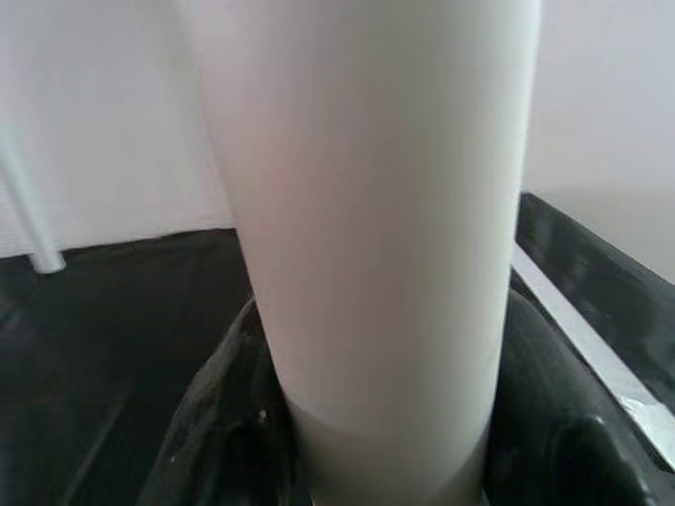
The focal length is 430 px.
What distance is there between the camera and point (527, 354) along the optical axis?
6.1 cm

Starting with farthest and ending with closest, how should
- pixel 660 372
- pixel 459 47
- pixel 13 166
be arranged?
pixel 13 166
pixel 660 372
pixel 459 47

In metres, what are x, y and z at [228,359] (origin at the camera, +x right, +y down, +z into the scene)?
(-0.017, 0.017, 0.064)

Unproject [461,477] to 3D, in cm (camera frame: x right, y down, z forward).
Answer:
(1.8, 3.4, 6.2)

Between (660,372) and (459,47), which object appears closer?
(459,47)

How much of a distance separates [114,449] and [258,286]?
0.914 feet

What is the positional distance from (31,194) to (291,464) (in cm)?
69.0

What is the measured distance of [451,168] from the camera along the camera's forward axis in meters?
0.052

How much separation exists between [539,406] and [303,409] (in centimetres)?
3.2

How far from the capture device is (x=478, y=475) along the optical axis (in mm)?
64

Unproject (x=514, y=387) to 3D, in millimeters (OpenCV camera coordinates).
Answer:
(25, 20, 59)

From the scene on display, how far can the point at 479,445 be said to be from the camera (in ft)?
0.202

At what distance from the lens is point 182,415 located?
6.0 cm

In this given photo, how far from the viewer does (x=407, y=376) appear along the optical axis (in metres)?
0.054

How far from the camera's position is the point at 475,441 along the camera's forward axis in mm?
61

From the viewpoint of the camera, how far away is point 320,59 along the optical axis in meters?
0.045

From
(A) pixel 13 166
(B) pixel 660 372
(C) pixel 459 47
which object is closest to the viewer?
(C) pixel 459 47

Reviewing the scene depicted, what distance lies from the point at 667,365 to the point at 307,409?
0.319 meters

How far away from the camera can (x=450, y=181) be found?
2.06 inches

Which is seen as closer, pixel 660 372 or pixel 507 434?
pixel 507 434

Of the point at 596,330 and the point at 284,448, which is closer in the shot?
the point at 284,448

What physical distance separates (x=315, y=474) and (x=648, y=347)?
0.324m

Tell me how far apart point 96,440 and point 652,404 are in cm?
35.0
